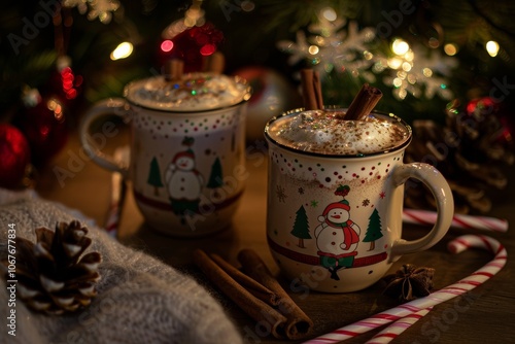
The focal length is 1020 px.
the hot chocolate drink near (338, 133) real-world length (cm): 8.4
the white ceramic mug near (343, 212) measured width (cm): 11.0
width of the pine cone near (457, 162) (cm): 8.1
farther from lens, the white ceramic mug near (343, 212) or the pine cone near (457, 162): pine cone
